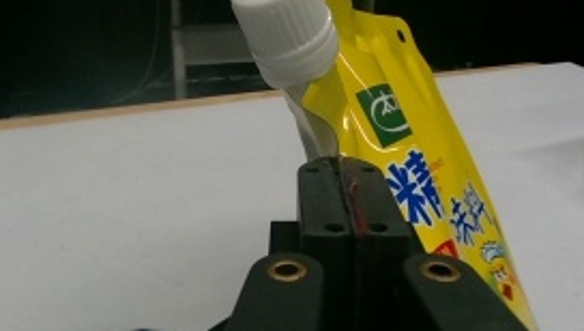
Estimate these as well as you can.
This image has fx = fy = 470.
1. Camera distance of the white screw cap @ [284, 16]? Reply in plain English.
From the viewpoint of this photo, the white screw cap @ [284, 16] is 4.7 inches away.
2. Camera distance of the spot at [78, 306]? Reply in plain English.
From the viewpoint of this photo, the spot at [78, 306] is 9.9 inches away.
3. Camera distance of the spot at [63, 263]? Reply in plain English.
From the viewpoint of this photo, the spot at [63, 263] is 10.9 inches away.
